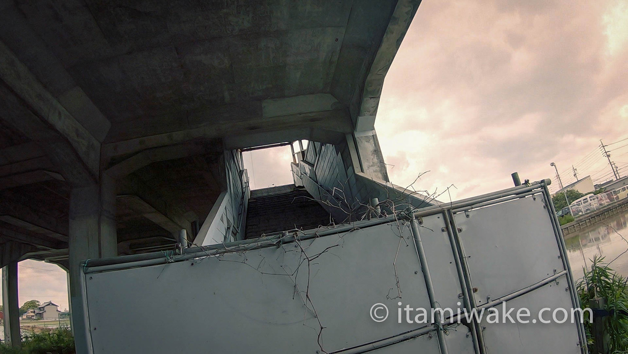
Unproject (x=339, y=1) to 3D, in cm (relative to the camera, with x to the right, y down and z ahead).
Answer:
(45, -313, 607)

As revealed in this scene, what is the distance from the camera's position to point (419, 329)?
3215 millimetres

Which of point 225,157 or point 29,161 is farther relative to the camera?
point 225,157

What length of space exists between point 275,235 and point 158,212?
1120 centimetres

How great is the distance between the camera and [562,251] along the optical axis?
3846 millimetres

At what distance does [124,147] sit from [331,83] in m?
5.41

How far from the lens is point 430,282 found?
10.9 ft

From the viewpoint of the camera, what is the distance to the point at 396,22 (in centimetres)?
607

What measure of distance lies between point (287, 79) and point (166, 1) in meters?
3.19

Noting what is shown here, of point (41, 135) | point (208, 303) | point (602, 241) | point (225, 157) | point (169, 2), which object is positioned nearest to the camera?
point (208, 303)

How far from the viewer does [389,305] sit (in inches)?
127

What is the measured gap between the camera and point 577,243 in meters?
18.1

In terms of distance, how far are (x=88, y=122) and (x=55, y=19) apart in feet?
9.15

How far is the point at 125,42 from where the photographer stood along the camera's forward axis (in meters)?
6.16

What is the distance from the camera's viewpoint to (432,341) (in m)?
3.21

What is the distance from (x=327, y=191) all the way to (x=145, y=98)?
5.93m

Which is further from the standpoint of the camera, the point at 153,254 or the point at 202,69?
the point at 202,69

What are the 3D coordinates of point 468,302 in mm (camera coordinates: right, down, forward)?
(1535, 1240, 3361)

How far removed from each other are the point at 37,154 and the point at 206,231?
5.29 m

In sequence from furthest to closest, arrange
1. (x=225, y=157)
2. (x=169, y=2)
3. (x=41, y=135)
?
(x=225, y=157), (x=41, y=135), (x=169, y=2)

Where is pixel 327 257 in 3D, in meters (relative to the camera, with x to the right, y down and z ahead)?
(0.13, 0.76, 3.23)

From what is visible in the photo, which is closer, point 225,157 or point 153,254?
point 153,254

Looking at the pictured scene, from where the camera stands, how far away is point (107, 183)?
8.39 m
